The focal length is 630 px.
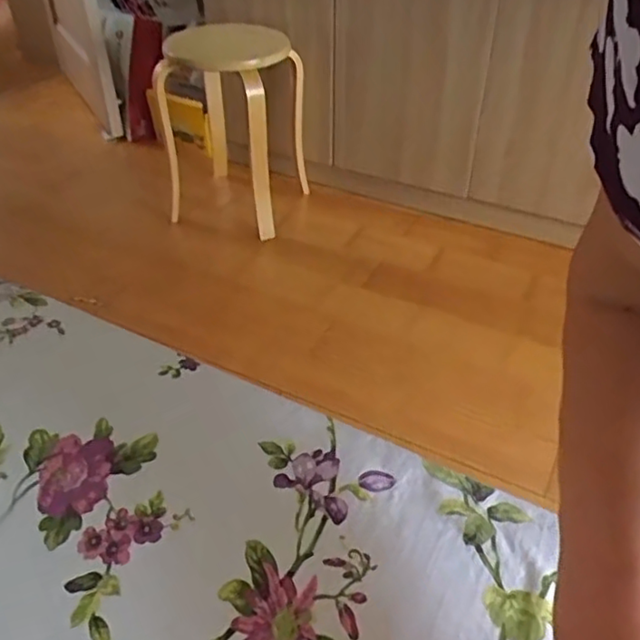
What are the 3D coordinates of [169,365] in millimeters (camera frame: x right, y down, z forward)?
(-131, 40, 547)

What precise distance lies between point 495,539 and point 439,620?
70 millimetres

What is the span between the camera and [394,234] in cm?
165.0

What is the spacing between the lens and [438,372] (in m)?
1.272

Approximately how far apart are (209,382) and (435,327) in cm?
89.6

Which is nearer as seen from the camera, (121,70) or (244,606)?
(244,606)

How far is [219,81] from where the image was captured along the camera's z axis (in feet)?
5.268

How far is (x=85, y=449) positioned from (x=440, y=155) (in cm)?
128.3

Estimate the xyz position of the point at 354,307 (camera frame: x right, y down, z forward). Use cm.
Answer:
(8.2, -2.9, 147.0)

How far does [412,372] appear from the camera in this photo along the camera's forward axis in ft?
4.165

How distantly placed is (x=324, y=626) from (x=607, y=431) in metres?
0.197

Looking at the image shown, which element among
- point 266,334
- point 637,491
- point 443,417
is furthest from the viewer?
point 266,334

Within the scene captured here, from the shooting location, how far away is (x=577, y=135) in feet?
4.714

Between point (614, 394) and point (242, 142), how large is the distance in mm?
1684

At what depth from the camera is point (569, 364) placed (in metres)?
0.358

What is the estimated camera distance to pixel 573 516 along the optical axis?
1.057 ft

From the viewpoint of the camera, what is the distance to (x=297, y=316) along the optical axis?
1441mm

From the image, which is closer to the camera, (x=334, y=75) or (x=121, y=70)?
(x=334, y=75)

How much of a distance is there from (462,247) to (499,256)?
92mm

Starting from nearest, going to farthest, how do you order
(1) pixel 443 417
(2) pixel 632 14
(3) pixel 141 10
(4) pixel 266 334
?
(2) pixel 632 14 < (1) pixel 443 417 < (4) pixel 266 334 < (3) pixel 141 10

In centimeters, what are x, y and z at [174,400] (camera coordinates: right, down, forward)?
(-12.0, 6.6, 51.9)

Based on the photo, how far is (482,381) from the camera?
1250mm

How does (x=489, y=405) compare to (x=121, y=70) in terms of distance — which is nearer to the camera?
(x=489, y=405)
